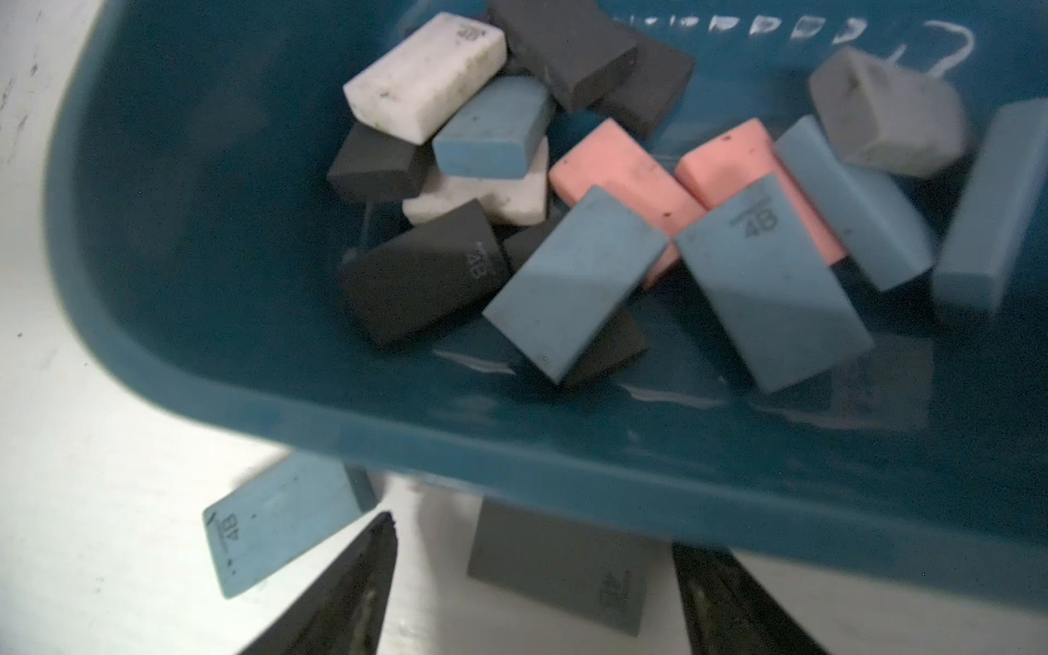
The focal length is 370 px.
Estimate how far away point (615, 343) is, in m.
0.095
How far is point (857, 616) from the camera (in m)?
0.088
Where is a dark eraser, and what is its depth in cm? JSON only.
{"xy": [438, 269], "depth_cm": 10.1}
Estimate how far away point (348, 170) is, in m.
0.099
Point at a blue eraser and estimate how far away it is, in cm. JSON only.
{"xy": [795, 328], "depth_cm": 8.4}
